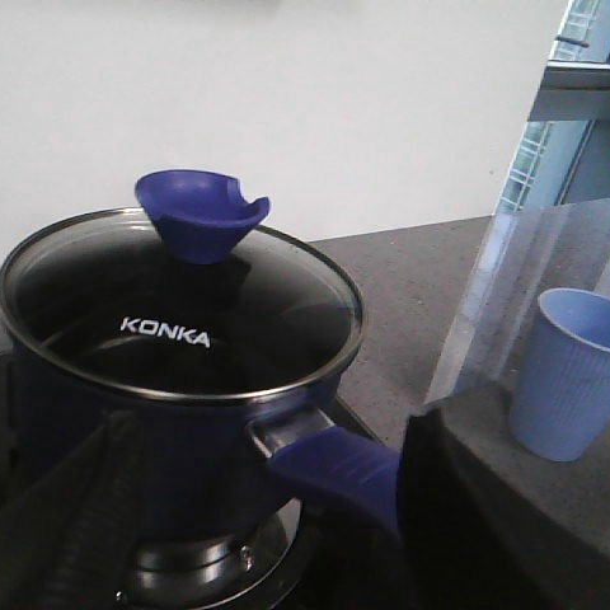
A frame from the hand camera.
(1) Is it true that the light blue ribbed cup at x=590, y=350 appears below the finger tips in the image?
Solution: No.
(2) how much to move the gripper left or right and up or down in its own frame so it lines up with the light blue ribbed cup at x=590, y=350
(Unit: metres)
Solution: The gripper should go 0.202 m right and 0.110 m down.
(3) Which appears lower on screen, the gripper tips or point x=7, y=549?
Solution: In the image, point x=7, y=549 appears lower than the gripper tips.
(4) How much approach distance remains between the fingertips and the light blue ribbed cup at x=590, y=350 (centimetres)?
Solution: Approx. 25.8 cm.
